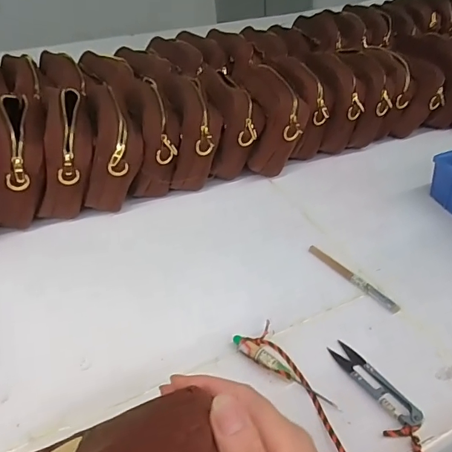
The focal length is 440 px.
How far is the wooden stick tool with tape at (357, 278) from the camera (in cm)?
49.2
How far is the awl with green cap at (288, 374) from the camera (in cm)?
39.5
